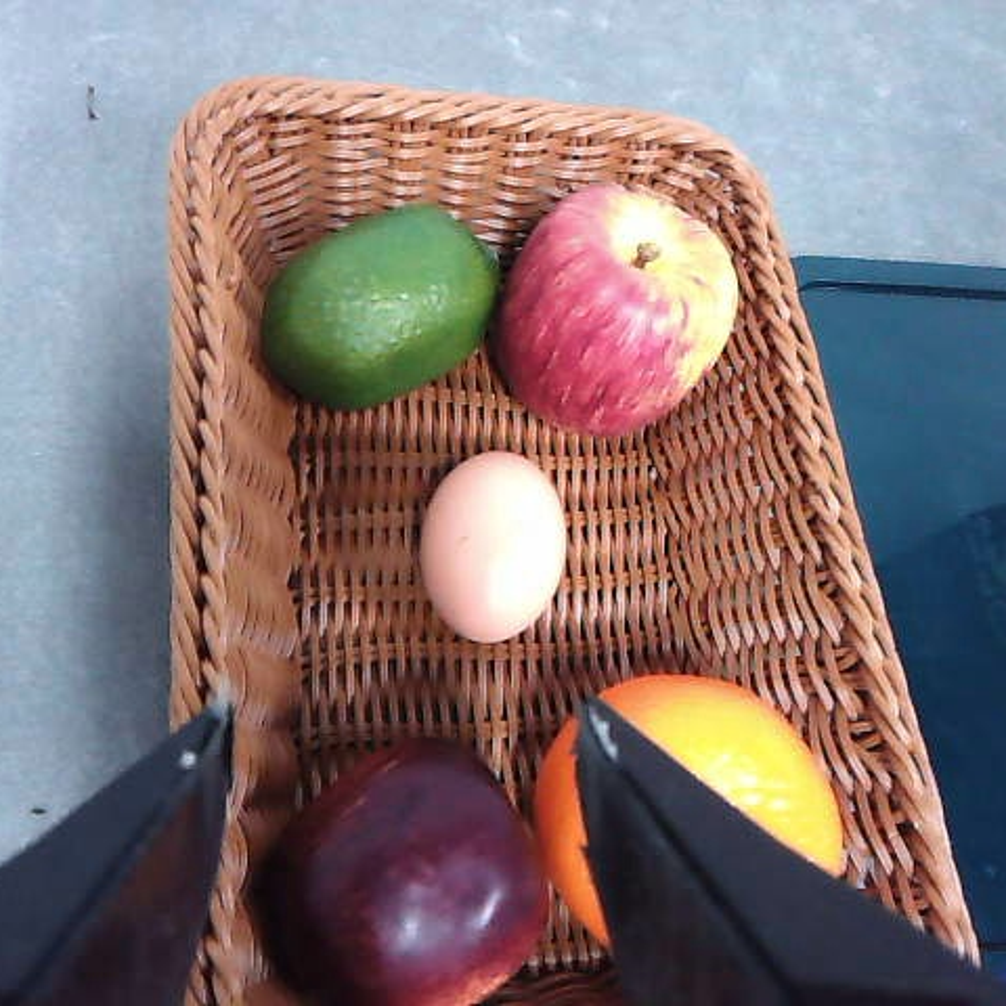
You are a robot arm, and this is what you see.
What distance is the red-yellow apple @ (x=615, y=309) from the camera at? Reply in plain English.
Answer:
Looking through the camera, the red-yellow apple @ (x=615, y=309) is about 0.275 meters away.
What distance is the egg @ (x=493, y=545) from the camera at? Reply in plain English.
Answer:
Looking through the camera, the egg @ (x=493, y=545) is about 0.272 meters away.
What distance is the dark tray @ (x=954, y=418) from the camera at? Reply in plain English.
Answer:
Looking through the camera, the dark tray @ (x=954, y=418) is about 0.383 meters away.
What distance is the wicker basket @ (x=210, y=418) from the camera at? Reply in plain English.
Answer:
Looking through the camera, the wicker basket @ (x=210, y=418) is about 0.252 meters away.
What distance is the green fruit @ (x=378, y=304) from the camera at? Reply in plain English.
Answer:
Looking through the camera, the green fruit @ (x=378, y=304) is about 0.278 meters away.
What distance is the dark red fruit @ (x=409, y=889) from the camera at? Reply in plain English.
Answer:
Looking through the camera, the dark red fruit @ (x=409, y=889) is about 0.214 meters away.
